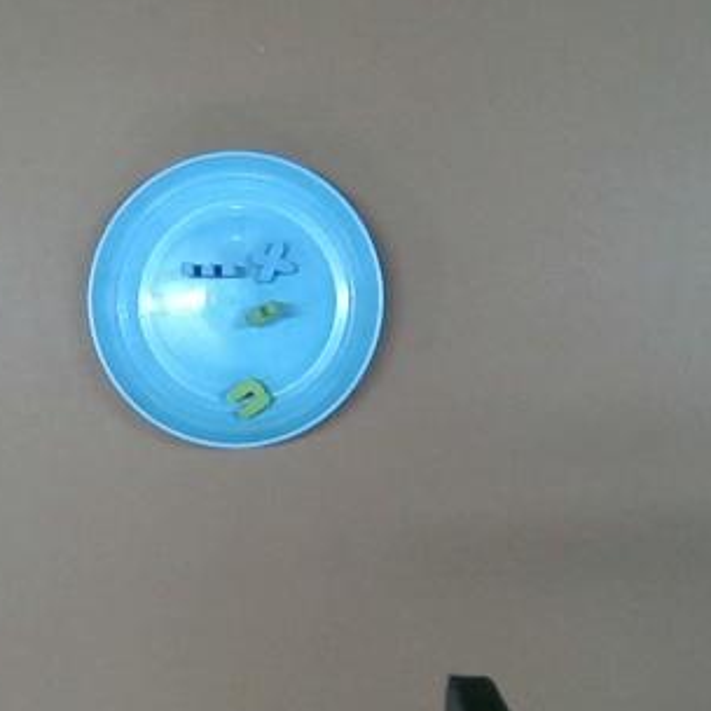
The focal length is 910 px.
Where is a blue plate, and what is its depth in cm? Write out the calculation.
Pixel: (235, 293)
Edges: (90, 299), (382, 299)
Apparent size = 382 − 90 = 292 px
Physical size ≈ 19.9 cm
Depth = focal length × physical size ÷ apparent size = 910 × 19.9 ÷ 292 = 62.0 cm
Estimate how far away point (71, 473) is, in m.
0.651
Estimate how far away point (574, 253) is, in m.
0.620
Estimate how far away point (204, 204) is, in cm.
62.6
